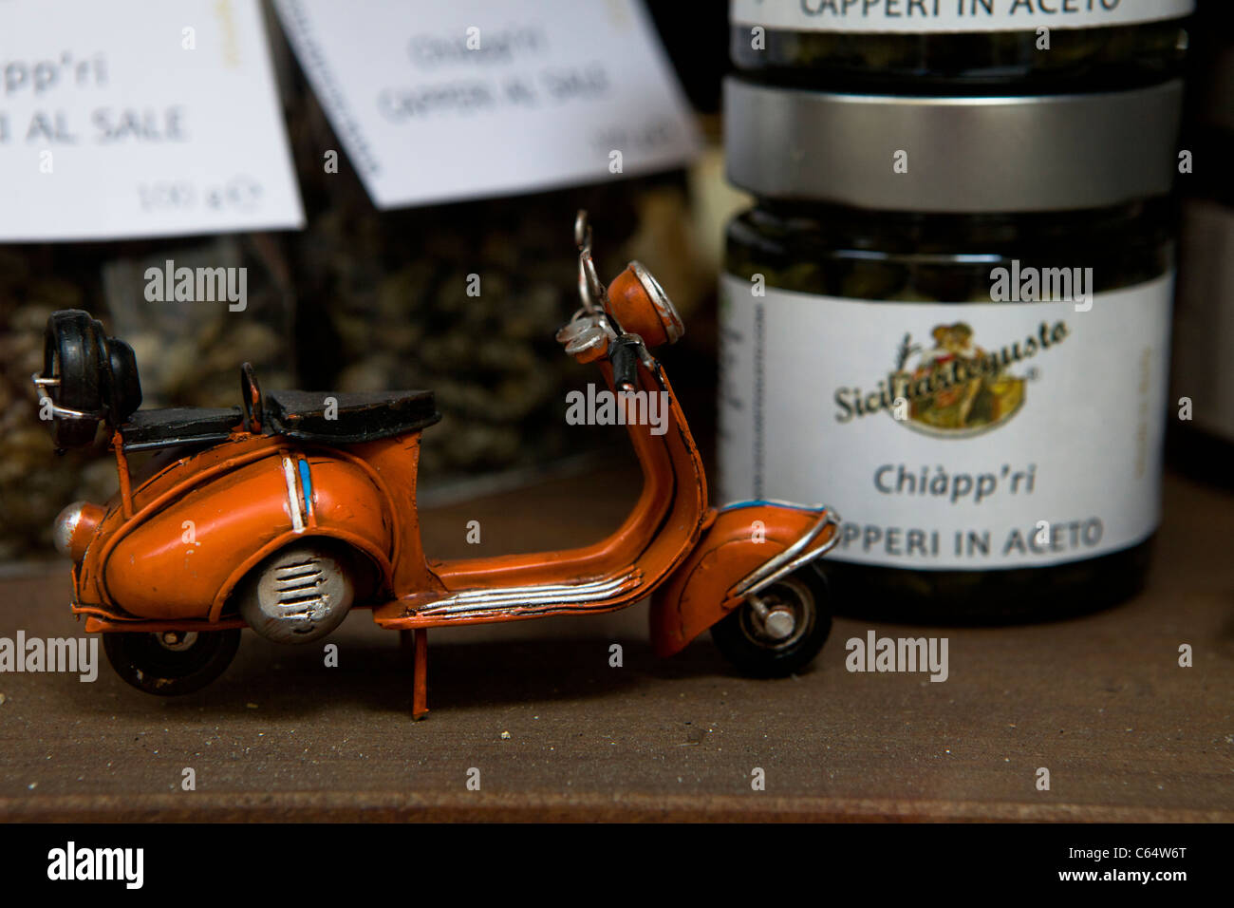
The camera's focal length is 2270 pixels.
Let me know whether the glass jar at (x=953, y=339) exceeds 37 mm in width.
Yep.
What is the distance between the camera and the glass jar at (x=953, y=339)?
332 mm.
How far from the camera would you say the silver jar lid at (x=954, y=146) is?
327 mm.
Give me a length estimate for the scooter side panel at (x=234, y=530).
38 mm.
